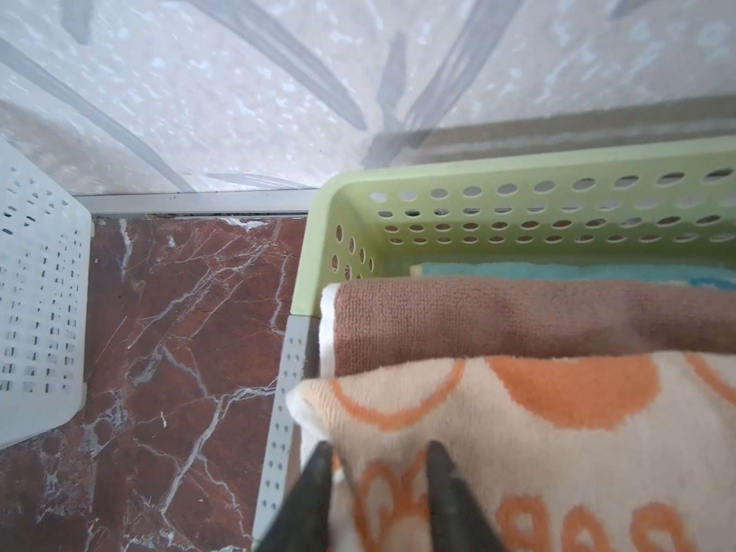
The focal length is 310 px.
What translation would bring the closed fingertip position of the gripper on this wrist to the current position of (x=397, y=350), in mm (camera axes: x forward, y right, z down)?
(24, 10, -24)

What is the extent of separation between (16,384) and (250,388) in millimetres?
154

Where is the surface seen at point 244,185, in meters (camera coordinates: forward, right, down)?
(0.296, -0.115, -0.080)

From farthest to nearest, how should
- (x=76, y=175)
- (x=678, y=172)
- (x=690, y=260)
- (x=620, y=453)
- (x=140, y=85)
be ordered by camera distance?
1. (x=76, y=175)
2. (x=140, y=85)
3. (x=690, y=260)
4. (x=678, y=172)
5. (x=620, y=453)

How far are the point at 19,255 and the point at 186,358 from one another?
5.46 inches

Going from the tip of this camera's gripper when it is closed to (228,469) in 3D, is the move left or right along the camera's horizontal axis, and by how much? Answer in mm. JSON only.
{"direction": "left", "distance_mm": 96}

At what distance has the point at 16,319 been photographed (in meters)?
0.23

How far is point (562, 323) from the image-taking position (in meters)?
0.11

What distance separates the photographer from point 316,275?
0.14 meters

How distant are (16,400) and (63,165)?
22.1 centimetres

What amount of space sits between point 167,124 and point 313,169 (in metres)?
0.11

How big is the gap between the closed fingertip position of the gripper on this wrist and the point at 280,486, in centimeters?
4.8

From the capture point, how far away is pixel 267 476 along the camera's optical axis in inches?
4.79

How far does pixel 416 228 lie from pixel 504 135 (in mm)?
84

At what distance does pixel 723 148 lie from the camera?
4.20 inches

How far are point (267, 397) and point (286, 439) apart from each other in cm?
10.8

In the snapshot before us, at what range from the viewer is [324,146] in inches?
9.16

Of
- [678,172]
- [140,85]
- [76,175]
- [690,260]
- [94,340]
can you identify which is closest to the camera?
[678,172]

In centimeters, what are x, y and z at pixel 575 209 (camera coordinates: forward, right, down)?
(14.3, 9.7, -2.9)

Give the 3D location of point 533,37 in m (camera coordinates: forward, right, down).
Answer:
(0.142, 0.077, -0.103)

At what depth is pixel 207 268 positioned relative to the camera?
269 millimetres

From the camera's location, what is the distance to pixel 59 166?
32.1 cm

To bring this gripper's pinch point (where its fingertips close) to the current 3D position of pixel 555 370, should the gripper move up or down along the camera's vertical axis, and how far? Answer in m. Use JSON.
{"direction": "up", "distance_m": 0.023}

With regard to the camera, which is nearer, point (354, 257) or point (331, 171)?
point (354, 257)

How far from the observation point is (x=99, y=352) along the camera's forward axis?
0.28 meters

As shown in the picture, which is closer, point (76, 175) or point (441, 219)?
point (441, 219)
